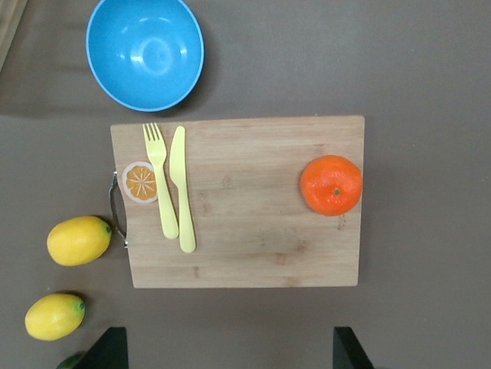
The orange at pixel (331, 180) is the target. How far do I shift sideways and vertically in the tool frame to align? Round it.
0.10 metres right and 0.07 metres up

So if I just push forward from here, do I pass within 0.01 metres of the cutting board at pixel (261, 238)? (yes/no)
no

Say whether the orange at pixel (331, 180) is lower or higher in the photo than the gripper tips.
higher

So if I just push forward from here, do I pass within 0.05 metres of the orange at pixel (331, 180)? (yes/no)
no

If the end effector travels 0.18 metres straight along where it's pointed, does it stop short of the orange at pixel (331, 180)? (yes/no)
yes

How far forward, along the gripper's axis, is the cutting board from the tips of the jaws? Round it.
around 0.32 metres

